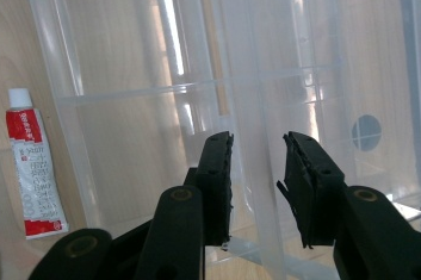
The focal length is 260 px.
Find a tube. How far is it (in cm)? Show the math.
Location: (35, 167)
Edge pixels: (15, 88), (48, 235)
Span in the image = sqrt((48 - 15)**2 + (235 - 88)**2) = 151 px
Physical span ~ 13.1 cm
Distance from the camera = focal length * physical span / span in the image = 260 * 13.1 / 151 = 22.6 cm
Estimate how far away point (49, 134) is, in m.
0.234
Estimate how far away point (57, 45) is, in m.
0.235
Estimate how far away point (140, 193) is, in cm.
26.5
